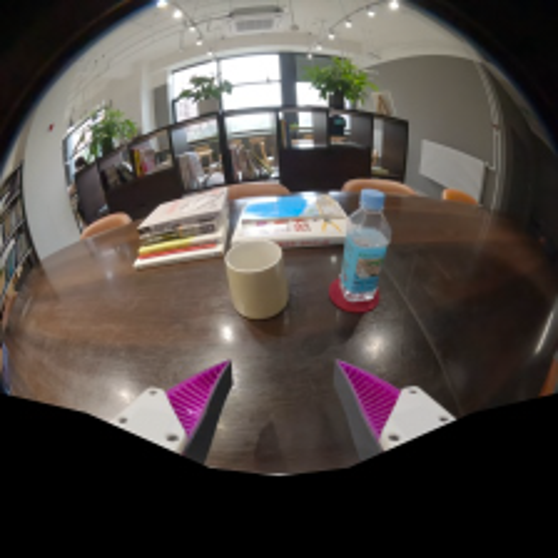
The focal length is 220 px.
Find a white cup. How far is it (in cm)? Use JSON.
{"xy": [257, 277], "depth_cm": 28.0}
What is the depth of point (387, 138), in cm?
156.9
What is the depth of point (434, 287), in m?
0.349
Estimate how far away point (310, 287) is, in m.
0.374
